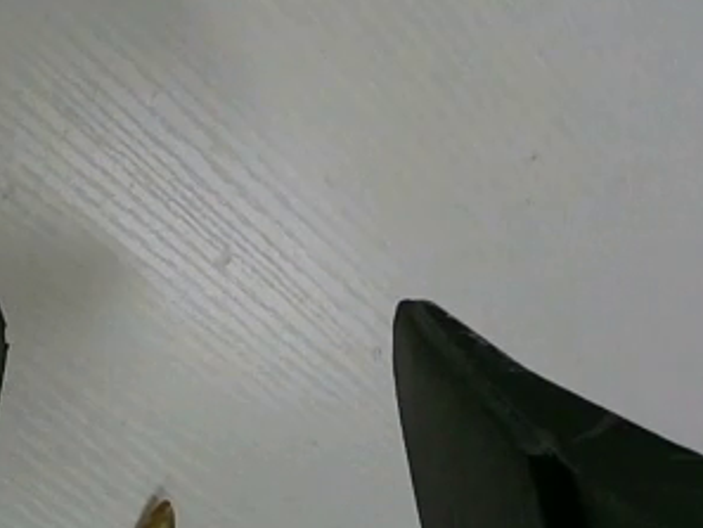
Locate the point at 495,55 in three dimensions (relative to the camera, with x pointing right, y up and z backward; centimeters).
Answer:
(3.6, 5.3, -23.9)

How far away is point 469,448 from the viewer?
108 mm

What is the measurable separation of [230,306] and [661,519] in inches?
5.86

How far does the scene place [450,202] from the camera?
23.6 centimetres

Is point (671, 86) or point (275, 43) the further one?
point (671, 86)

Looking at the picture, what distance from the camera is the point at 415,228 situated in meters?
0.231

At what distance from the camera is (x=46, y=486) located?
18.7 centimetres

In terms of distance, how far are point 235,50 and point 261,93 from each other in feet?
0.036

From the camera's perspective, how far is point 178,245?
0.196 metres

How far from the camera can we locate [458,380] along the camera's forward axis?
0.366 ft

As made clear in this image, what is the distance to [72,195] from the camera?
0.181m

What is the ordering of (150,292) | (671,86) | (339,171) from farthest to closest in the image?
1. (671,86)
2. (339,171)
3. (150,292)

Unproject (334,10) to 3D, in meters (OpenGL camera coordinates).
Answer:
(-0.004, 0.058, -0.211)

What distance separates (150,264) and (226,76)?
0.044m

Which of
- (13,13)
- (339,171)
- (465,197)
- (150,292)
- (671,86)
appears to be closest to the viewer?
(13,13)

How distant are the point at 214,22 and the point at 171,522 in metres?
0.110

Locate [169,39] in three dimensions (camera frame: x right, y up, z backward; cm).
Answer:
(-3.8, 4.7, -18.9)

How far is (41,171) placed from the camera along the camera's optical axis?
0.177m

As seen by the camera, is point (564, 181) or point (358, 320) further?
point (564, 181)

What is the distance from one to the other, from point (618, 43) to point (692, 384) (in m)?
0.107

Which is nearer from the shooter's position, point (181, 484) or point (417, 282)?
point (181, 484)

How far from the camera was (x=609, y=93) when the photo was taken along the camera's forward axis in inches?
10.34

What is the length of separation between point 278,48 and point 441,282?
7.3 centimetres
